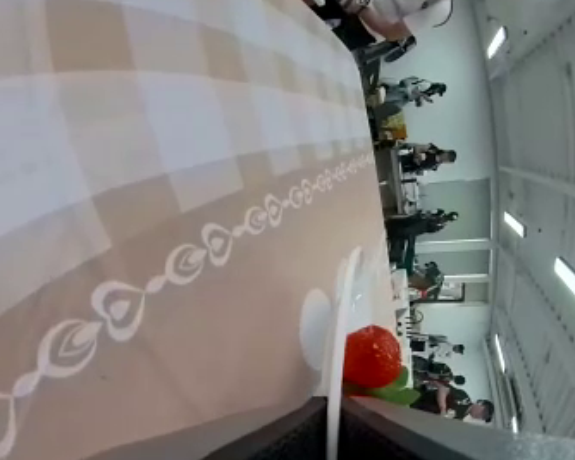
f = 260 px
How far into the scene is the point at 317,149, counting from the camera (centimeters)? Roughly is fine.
Depth: 23 cm.
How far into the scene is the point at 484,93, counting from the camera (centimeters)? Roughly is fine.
Depth: 383 cm.
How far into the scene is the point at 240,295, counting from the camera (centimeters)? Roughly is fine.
Depth: 13 cm.
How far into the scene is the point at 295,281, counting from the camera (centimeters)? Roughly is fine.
Depth: 17 cm.
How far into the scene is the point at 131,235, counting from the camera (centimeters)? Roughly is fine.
Depth: 9 cm.
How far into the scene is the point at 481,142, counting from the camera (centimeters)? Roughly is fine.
Depth: 413 cm.
